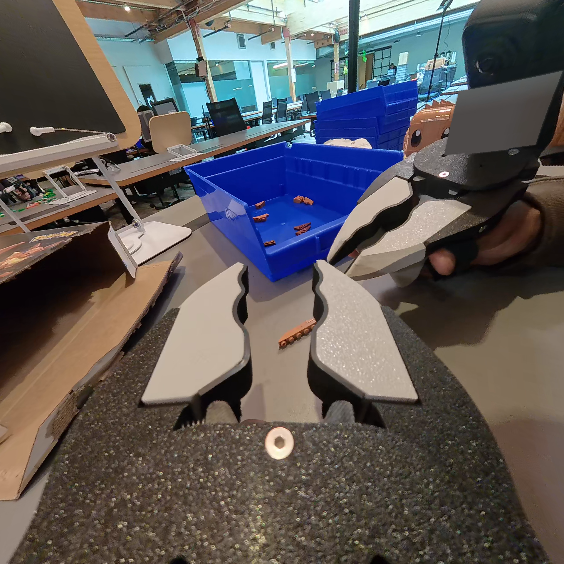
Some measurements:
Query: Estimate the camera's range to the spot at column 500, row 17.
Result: 0.116 meters.
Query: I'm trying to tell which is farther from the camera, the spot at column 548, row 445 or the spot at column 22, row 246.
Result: The spot at column 22, row 246.
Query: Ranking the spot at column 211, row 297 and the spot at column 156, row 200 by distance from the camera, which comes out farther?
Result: The spot at column 156, row 200.
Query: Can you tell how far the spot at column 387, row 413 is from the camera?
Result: 0.059 meters.
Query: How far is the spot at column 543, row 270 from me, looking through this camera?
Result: 0.239 meters.
